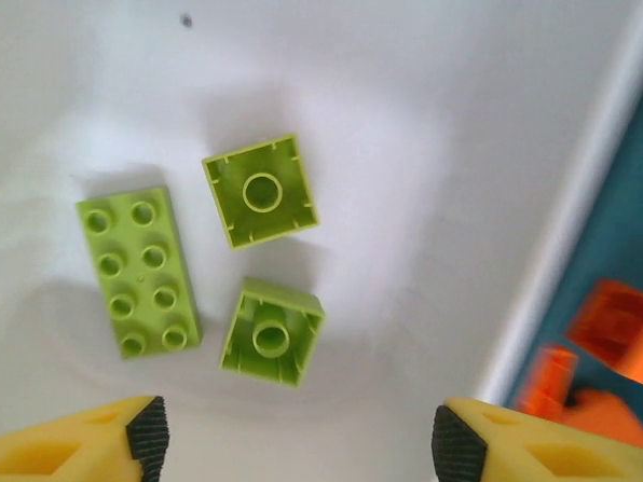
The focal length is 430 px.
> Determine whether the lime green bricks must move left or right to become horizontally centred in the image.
right
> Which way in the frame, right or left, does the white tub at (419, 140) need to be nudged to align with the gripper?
left
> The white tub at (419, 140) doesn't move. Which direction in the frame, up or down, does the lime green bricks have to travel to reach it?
up
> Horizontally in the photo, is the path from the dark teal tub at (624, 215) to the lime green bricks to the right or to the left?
left
